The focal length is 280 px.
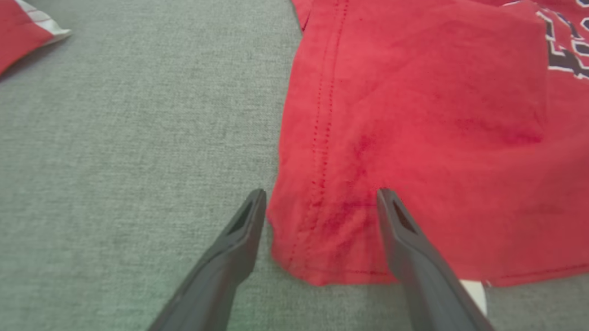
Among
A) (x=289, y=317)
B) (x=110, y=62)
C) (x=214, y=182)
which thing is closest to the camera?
(x=289, y=317)

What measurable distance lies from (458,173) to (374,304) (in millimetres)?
69

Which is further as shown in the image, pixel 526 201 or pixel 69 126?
pixel 69 126

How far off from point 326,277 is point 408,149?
69mm

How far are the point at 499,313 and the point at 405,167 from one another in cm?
6.9

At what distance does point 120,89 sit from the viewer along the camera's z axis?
0.144m

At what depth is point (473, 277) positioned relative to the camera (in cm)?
9.7

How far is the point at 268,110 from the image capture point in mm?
138

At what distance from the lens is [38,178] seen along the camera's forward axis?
116 millimetres

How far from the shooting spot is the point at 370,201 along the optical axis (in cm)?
11.2

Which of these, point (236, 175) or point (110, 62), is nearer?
point (236, 175)

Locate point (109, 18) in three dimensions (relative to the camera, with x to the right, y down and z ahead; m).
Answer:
(-0.117, -0.093, 0.184)

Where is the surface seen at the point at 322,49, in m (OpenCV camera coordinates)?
(0.015, -0.060, 0.145)

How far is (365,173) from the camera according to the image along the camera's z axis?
4.60 inches

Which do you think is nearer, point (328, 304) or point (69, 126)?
point (328, 304)

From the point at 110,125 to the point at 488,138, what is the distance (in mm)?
181

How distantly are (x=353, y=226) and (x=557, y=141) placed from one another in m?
0.116

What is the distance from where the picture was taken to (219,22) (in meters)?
0.181

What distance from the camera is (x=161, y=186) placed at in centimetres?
11.5

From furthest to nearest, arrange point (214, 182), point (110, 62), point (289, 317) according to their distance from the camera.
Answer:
point (110, 62), point (214, 182), point (289, 317)

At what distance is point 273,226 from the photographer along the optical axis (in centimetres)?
10.6

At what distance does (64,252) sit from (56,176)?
0.113 feet

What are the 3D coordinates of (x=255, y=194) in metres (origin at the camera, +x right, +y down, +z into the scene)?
(-0.014, 0.011, 0.103)
